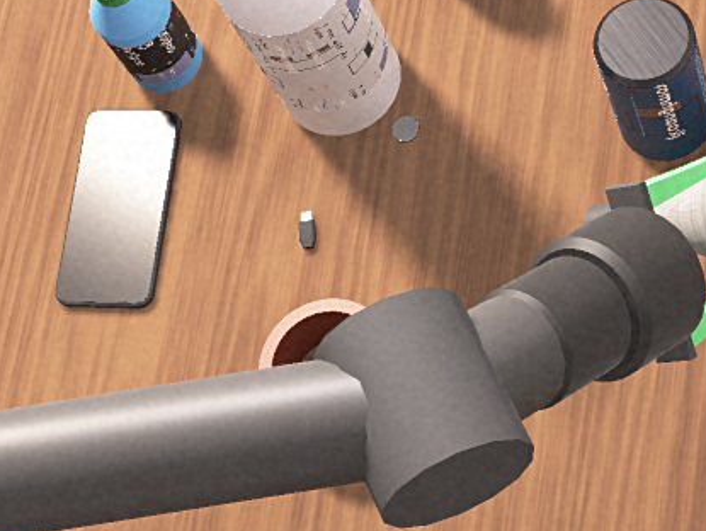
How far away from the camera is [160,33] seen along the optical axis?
62.07 inches

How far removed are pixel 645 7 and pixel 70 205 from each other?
1.475 ft

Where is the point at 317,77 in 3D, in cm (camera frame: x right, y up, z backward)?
(-2.4, 12.6, -151.0)

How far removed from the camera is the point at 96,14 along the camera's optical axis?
1.57 m

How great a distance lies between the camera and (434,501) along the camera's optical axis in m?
0.99

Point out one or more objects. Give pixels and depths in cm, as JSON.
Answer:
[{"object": "bottle", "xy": [143, 26], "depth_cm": 156.2}, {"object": "phone", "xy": [119, 210], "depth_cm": 160.6}]

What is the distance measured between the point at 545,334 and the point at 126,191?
2.093ft

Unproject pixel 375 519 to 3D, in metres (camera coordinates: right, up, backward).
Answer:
(0.015, -0.167, -1.481)

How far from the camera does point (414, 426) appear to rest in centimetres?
96.5

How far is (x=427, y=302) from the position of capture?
3.259 feet

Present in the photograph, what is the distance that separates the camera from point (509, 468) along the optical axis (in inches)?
39.27

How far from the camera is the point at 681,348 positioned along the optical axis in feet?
3.71

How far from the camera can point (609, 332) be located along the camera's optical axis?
105.6cm
